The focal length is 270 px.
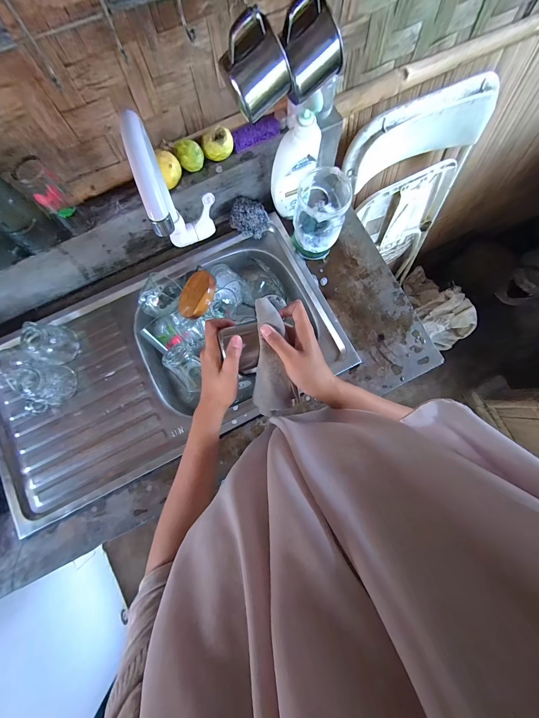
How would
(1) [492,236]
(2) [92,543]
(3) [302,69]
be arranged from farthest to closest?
(1) [492,236] > (2) [92,543] > (3) [302,69]

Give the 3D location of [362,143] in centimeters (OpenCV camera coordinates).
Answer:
(21.5, -49.9, 62.0)

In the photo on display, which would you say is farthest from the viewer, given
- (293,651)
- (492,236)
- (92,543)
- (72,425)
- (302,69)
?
(492,236)

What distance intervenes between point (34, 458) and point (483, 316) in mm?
2038

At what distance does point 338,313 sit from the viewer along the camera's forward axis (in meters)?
0.598

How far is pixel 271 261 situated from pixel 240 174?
0.595ft

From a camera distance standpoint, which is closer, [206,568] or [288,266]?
[206,568]

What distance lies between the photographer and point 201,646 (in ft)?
0.546

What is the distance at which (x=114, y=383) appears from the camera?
0.570 m

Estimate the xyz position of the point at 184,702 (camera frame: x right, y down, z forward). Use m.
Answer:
(-0.046, 0.187, 0.146)

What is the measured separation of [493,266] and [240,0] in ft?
5.101

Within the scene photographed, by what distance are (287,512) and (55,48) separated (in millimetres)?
624

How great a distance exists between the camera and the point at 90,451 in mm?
557

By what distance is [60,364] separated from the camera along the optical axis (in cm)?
58.2

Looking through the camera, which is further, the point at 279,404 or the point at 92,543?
the point at 92,543

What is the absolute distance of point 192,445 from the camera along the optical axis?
36.5 cm

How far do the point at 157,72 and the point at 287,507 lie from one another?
24.91 inches

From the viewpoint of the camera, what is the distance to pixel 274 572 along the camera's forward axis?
0.165m

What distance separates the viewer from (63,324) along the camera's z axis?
2.051ft

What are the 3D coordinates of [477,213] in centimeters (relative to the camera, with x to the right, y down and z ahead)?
(93.4, -65.3, 120.6)

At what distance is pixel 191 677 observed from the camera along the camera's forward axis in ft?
0.506

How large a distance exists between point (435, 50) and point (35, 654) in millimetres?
2050

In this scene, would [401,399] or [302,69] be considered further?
[401,399]
